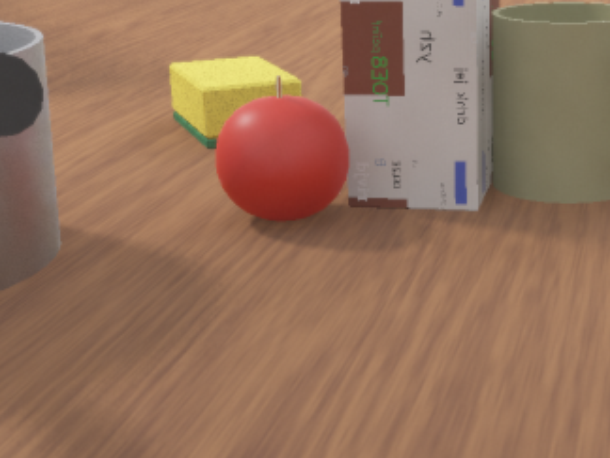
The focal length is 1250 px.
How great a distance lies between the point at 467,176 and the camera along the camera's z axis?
0.604 meters

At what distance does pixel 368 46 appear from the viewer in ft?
1.962

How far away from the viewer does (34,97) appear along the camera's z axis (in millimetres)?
339

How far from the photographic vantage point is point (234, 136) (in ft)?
1.921

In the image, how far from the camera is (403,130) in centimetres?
60.6

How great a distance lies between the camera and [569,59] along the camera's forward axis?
0.593 meters
